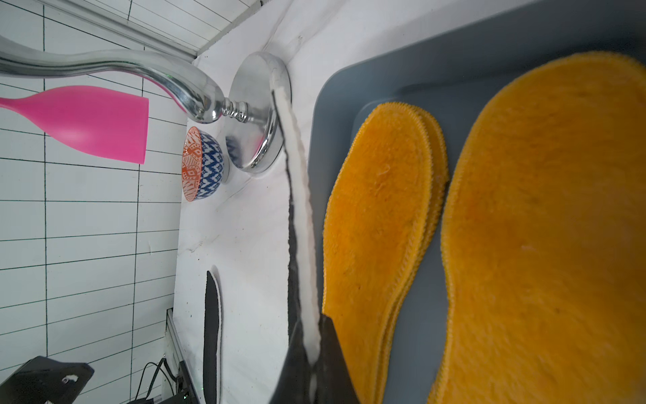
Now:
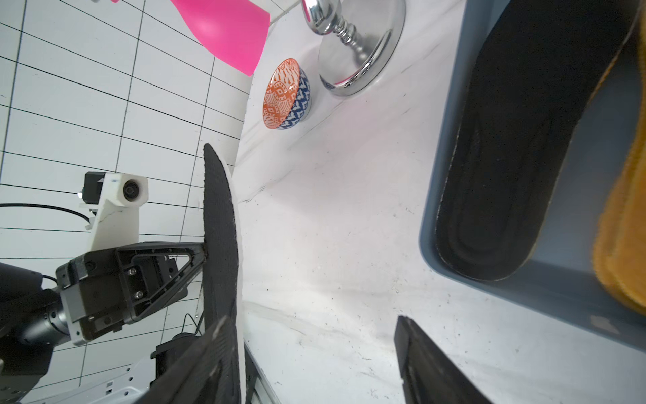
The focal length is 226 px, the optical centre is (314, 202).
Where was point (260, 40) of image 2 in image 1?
[141, 134]
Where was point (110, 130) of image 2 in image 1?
[30, 196]
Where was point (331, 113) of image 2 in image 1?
[244, 186]
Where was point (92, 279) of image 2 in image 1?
moved
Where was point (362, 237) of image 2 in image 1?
[269, 335]
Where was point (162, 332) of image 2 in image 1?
[130, 377]
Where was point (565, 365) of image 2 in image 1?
out of view
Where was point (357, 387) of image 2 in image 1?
out of view
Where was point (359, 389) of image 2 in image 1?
out of view
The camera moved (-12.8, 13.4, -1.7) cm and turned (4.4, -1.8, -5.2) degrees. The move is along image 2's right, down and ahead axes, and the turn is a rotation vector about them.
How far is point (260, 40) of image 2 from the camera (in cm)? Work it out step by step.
Same point in image 1: (141, 134)
Lens distortion: small, but non-square pixels can throw off triangulation
Depth ~ 31.6 cm
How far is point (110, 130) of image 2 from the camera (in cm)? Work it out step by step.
Same point in image 1: (30, 196)
Lens distortion: small
With the camera's turn undone = (30, 196) rotated by (-4.4, 1.8, 5.2) degrees = (49, 189)
Disparity in x = 49 - 110 = -61 px
Pixels from centre = 49 - 314 = -265 px
Depth = (focal length * move right - pixels from centre * move ahead) / disparity = (226 * (-12.8) - (-265) * (-1.7)) / (-61) = (-2892.8 - 450.5) / (-61) = -3343.3 / (-61) = 54.8 cm
